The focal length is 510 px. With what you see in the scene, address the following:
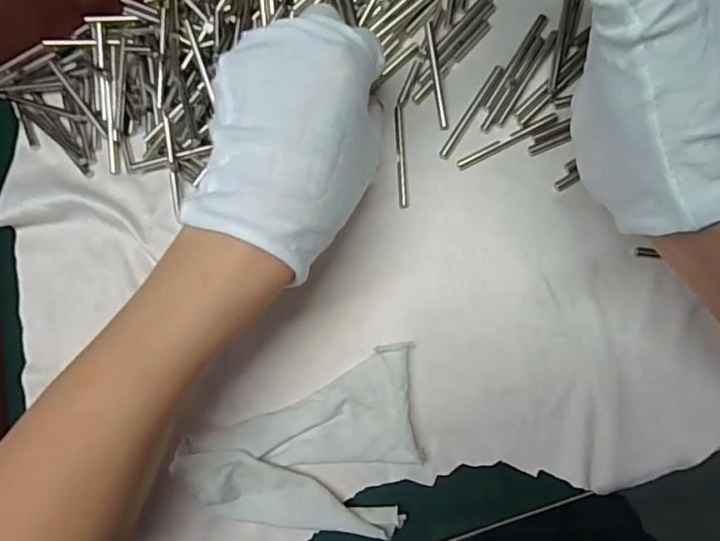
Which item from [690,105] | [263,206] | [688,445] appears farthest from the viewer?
[688,445]

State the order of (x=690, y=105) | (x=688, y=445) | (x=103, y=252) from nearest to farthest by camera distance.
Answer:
1. (x=690, y=105)
2. (x=688, y=445)
3. (x=103, y=252)

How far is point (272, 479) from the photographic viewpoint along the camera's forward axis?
0.867 ft

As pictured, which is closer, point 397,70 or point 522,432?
point 522,432

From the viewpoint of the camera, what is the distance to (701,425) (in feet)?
0.76

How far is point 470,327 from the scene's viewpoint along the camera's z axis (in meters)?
0.26

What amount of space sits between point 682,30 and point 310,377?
0.21 m

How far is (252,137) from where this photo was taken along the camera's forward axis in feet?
0.68

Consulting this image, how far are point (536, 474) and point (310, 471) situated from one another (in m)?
0.12

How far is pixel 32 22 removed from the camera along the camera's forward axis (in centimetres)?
30.7

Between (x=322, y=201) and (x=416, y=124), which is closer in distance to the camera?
(x=322, y=201)

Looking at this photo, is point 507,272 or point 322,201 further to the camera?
point 507,272

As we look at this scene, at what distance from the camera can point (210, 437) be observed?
11.04 inches

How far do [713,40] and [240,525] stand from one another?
0.29 metres

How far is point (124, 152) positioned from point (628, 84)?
0.27 metres

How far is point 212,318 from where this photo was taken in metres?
0.20

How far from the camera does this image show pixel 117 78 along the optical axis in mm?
309

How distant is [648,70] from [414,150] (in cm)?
14.2

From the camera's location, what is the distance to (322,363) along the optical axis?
275 mm

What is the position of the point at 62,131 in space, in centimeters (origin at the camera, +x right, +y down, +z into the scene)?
(-18.2, -8.4, 32.2)

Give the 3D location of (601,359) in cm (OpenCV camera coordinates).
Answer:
(11.8, 4.4, 24.4)

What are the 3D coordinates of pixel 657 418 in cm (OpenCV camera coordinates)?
(14.3, 7.1, 23.7)

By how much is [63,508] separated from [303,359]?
4.95 inches
